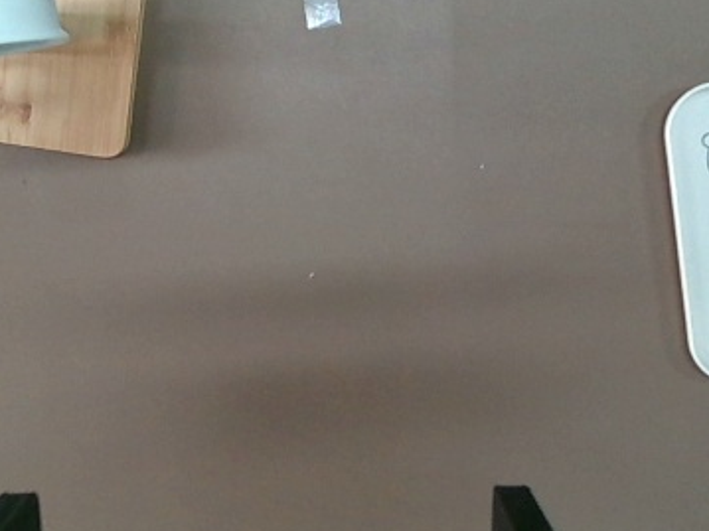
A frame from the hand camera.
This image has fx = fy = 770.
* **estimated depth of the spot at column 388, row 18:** 20.9 inches
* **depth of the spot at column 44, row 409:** 22.7 inches
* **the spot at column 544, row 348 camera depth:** 22.6 inches
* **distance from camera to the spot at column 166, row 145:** 21.4 inches
